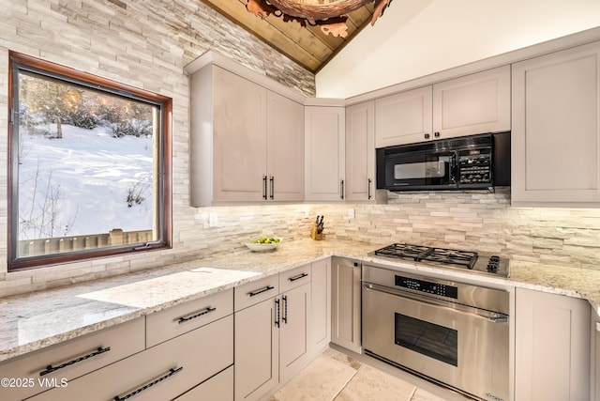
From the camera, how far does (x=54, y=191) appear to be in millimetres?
1543

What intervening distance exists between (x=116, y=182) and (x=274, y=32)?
6.61 feet

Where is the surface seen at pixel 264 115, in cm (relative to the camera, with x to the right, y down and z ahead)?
(-30, -73, 233)

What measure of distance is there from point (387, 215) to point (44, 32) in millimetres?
2845

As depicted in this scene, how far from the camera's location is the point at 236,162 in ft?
6.86

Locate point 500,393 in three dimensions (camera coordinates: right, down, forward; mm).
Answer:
(1251, 1207, 1706)

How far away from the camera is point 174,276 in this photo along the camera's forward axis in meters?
1.69

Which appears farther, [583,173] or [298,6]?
[583,173]

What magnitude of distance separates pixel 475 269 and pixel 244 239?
72.1 inches

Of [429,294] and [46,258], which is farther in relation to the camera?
[429,294]

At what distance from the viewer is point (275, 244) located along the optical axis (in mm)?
2439

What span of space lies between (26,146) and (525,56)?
3080mm

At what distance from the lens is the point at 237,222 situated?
2.47 m

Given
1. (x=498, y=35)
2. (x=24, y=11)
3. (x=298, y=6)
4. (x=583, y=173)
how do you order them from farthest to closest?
(x=498, y=35) → (x=583, y=173) → (x=24, y=11) → (x=298, y=6)

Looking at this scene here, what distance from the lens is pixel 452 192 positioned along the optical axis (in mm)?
2453

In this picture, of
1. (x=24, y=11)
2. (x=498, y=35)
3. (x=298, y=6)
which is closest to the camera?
(x=298, y=6)

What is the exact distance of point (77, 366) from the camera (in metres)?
1.05

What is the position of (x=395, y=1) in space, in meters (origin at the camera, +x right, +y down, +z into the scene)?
(0.94, -1.97, 2.71)

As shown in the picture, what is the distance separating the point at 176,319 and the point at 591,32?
284 centimetres

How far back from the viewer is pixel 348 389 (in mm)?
2021

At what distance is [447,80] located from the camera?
2.18 metres

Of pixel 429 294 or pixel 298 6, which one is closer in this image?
pixel 298 6

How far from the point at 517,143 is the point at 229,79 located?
2.11m
